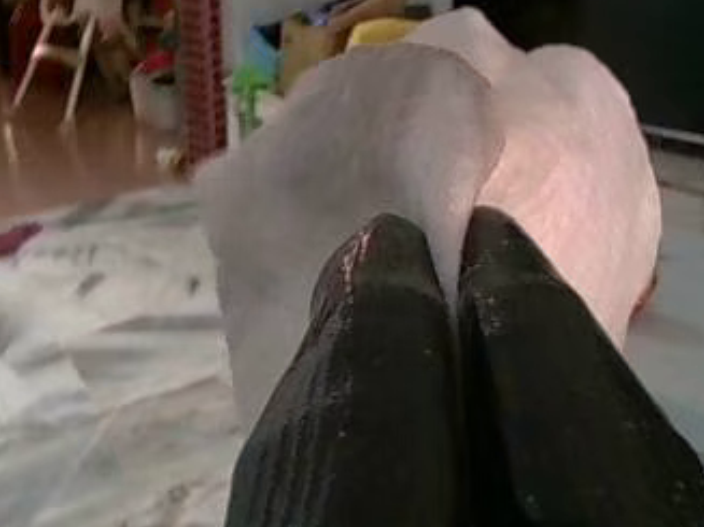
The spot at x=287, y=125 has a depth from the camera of 13 cm.
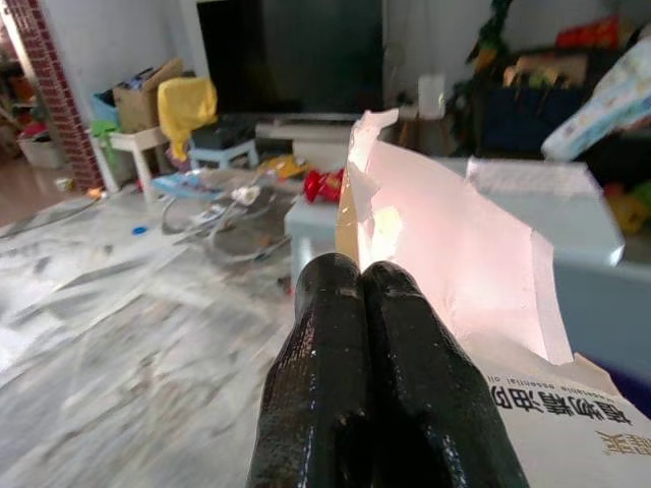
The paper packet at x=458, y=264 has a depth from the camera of 16 cm.
